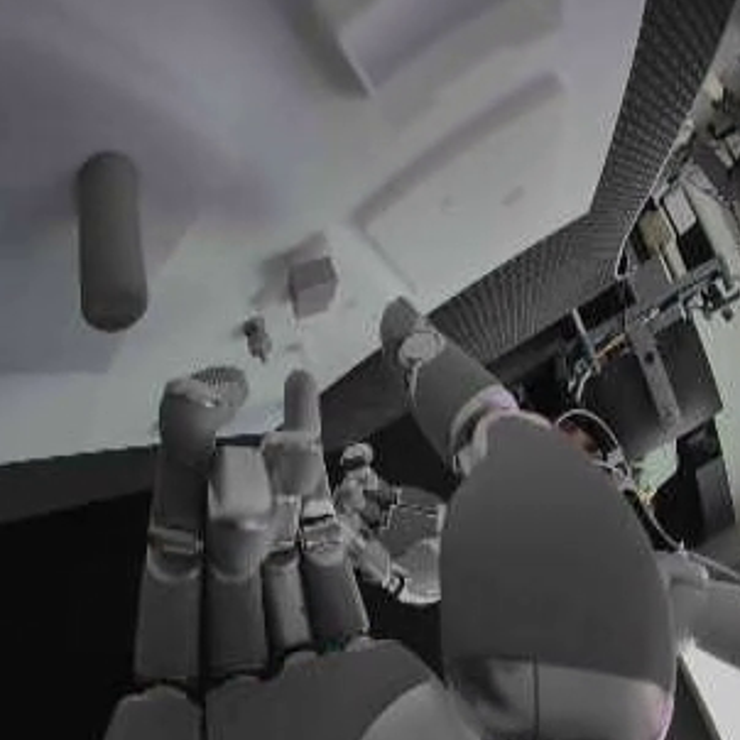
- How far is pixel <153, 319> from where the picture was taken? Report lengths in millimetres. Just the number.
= 142
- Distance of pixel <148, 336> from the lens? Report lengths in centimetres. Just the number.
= 15.0
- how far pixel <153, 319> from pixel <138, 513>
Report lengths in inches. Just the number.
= 24.6
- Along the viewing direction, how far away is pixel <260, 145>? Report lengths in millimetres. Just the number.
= 105
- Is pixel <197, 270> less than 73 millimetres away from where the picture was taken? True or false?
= false
